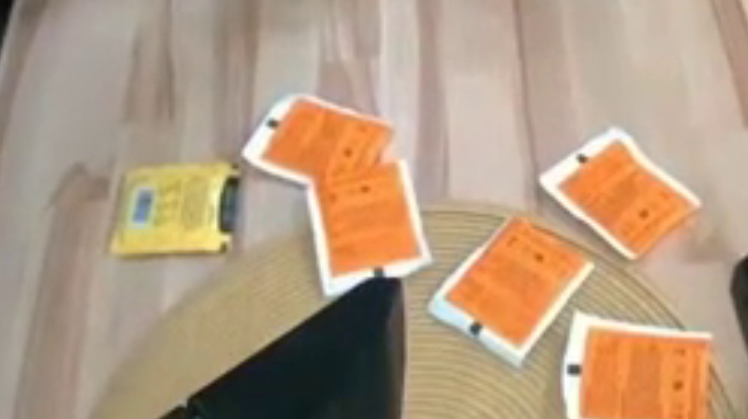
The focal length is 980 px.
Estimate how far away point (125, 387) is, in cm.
55.6
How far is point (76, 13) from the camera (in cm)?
72.2
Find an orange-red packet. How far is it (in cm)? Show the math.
Pixel: (508, 290)
Endpoints: (474, 335), (553, 232)
Size in pixels = √((553 − 474)² + (335 − 232)²) = 130 px
Actual size ≈ 8.0 cm
Depth = focal length × actual size ÷ size in pixels = 980 × 8.0 ÷ 130 = 60.3 cm
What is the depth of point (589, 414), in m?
0.54
